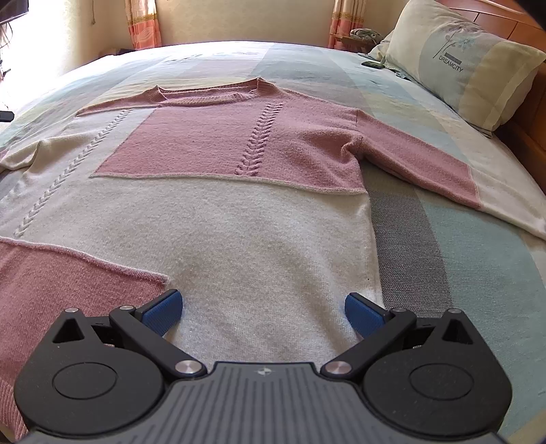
Of pixel x=222, y=235 and pixel x=150, y=57, the lower depth value goes to pixel x=222, y=235.
Of pixel x=46, y=218 and pixel x=422, y=105, the lower depth value goes to pixel x=46, y=218.
Of pixel x=374, y=185 and pixel x=178, y=94, the lower depth value goes to pixel x=374, y=185.
